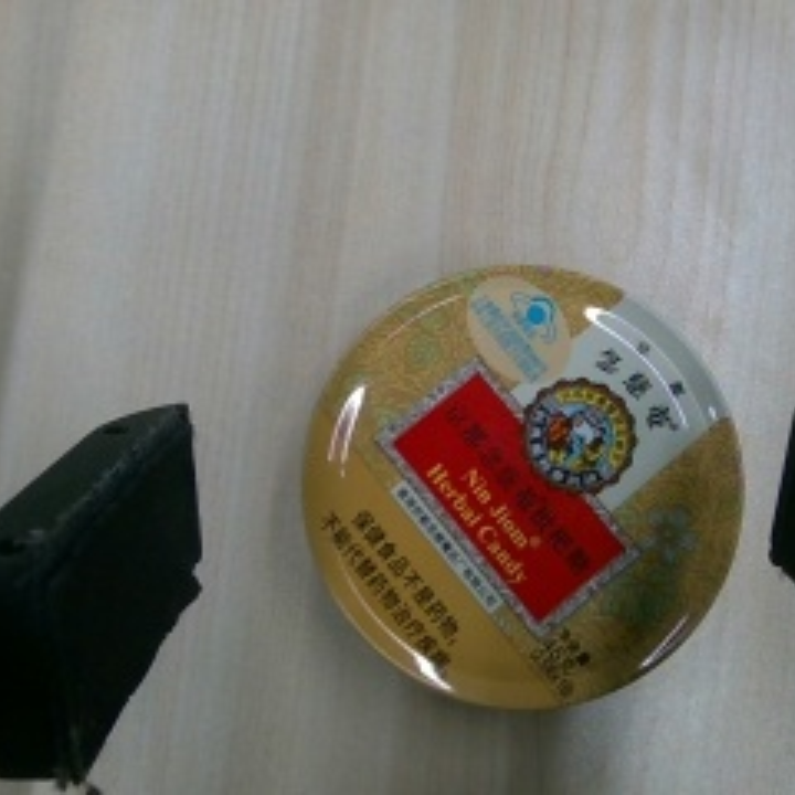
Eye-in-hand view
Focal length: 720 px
- What's the minimum gripper opening that fits around the round candy tin at pixel (525,488)? Report lengths in inches. Say it as you would aloud.
- Three inches
